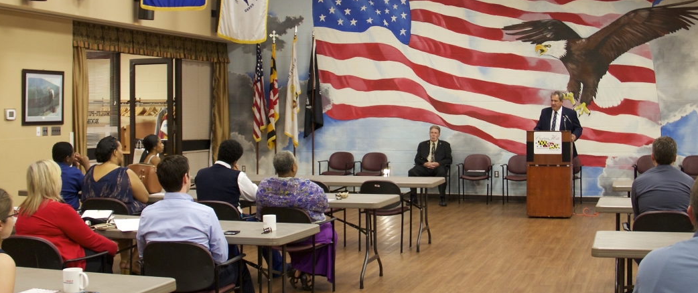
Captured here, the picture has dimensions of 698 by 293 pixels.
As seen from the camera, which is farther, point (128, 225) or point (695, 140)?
point (695, 140)

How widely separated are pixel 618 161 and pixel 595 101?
0.94 m

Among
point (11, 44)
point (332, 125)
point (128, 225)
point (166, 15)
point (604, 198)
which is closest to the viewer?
point (128, 225)

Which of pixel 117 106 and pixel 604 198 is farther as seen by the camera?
pixel 117 106

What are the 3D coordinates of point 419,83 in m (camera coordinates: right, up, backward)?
(1.12, 1.00, -11.57)

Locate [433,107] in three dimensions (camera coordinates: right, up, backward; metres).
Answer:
(1.35, 0.62, -11.54)

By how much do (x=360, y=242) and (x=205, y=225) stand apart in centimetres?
378

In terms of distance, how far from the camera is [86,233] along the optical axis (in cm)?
406

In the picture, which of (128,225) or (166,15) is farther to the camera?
(166,15)

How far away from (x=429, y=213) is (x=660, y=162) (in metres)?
5.40

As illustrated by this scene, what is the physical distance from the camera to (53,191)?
410 cm

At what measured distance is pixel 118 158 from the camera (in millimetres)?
6138

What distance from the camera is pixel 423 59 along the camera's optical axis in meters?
11.5

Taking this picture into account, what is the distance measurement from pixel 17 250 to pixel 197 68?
818 centimetres

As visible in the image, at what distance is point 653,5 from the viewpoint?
33.9 feet

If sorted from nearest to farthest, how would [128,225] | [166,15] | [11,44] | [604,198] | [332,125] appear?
1. [128,225]
2. [604,198]
3. [11,44]
4. [166,15]
5. [332,125]

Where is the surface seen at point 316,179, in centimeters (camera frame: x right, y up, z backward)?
(-35, -35, -779)

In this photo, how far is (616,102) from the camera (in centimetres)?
1061

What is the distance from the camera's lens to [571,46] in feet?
35.2

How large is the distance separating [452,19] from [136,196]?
690cm

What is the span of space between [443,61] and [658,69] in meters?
3.11

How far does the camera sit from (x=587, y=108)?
10735 mm

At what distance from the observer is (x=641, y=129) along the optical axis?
10.5m
